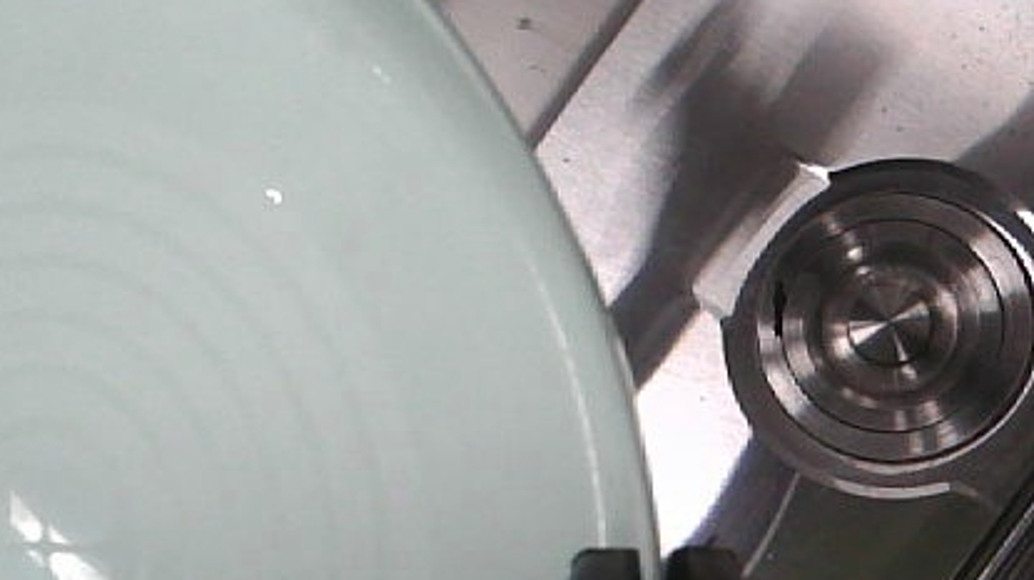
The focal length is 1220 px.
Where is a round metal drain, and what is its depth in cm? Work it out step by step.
Pixel: (890, 322)
Edges: (778, 447), (1005, 203)
Span in pixels = √((1005 − 778)² + (447 − 203)²) = 333 px
Actual span ≈ 12.2 cm
Distance = focal length × actual span ÷ span in pixels = 1220 × 12.2 ÷ 333 = 44.7 cm
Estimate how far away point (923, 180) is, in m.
0.46
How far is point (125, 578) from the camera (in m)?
0.15
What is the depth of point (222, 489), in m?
0.15
